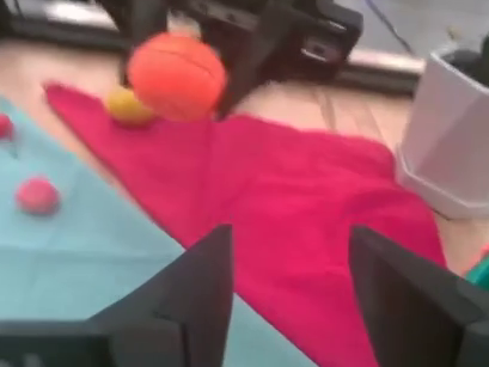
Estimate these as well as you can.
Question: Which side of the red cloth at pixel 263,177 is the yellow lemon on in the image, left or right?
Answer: left

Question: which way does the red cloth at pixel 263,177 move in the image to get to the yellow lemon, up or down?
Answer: up

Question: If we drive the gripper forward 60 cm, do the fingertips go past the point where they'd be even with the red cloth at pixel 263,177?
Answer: Yes

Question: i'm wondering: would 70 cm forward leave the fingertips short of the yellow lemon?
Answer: No

